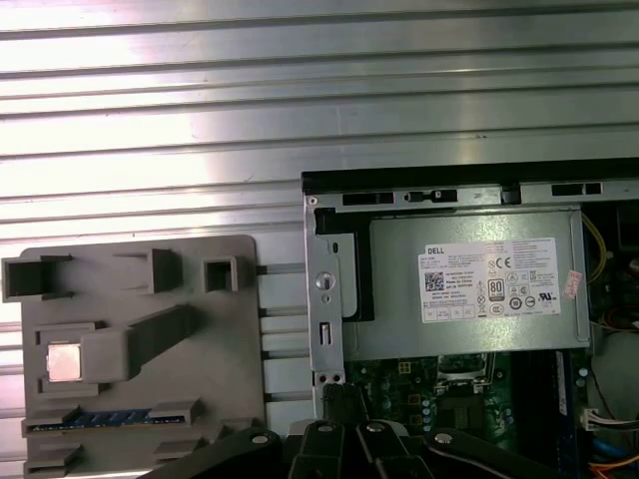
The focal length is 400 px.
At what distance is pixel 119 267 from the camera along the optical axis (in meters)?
0.365

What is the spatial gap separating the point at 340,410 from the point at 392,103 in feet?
1.050

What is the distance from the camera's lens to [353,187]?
206mm

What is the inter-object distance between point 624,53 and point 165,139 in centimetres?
45.7

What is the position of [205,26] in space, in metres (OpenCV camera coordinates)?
(-0.112, -0.213, 0.382)

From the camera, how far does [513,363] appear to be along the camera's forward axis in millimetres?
355

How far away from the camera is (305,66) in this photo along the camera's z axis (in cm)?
38.1

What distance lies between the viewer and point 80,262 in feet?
1.199

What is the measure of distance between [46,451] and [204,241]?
237 millimetres

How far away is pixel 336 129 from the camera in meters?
0.380

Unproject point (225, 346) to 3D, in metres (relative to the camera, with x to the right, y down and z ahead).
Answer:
(-0.088, 0.095, 0.365)

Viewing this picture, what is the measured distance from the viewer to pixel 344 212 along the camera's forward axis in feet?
0.678

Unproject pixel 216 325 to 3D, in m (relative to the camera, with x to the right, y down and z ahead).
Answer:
(-0.096, 0.076, 0.365)

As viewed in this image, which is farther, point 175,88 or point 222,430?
point 175,88

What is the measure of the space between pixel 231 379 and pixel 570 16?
0.482 m

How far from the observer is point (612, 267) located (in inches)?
13.12

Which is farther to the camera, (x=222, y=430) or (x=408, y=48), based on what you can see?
(x=408, y=48)

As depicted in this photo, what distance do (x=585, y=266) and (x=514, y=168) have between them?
7.1cm

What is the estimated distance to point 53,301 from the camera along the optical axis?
36.3cm

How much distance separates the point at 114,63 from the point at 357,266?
33.7cm
